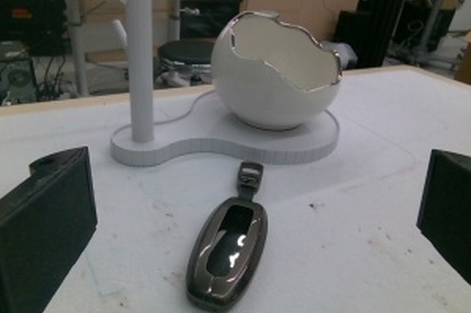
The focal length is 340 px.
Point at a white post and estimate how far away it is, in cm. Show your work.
Position in the image: (137, 49)
Edges: (126, 49), (151, 48)
Apparent size = √((151 − 126)² + (49 − 48)²) = 25 px
True size ≈ 2.0 cm
Depth = focal length × true size ÷ apparent size = 340 × 2.0 ÷ 25 = 27.2 cm
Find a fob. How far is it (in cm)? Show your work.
Position in the image: (227, 252)
Edges: (204, 225), (262, 249)
Apparent size = √((262 − 204)² + (249 − 225)²) = 63 px
True size ≈ 4.0 cm
Depth = focal length × true size ÷ apparent size = 340 × 4.0 ÷ 63 = 21.6 cm
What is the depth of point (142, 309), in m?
0.178
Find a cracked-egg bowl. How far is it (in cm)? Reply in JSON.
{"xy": [278, 79], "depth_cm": 30.1}
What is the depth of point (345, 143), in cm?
38.0
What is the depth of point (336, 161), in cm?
34.3
